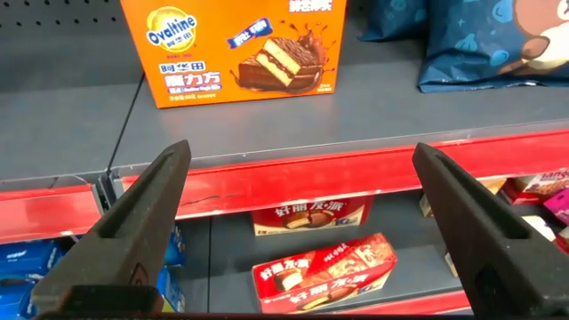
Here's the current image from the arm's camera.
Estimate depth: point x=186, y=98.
Approximately 28.0 centimeters
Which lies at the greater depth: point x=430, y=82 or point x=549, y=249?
Point x=430, y=82
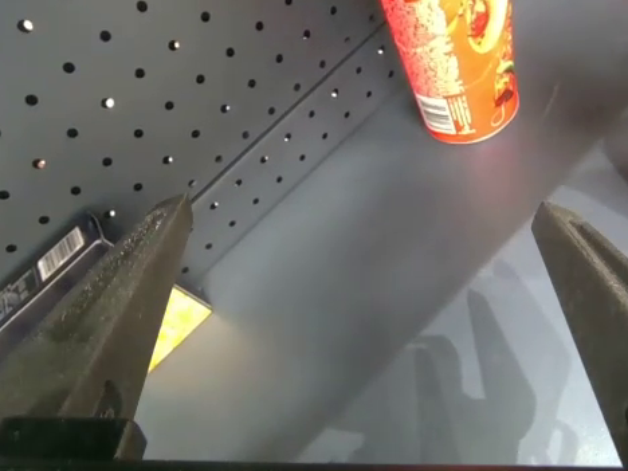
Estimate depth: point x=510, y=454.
Approximately 19.7 centimeters
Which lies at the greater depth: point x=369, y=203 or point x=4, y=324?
Point x=369, y=203
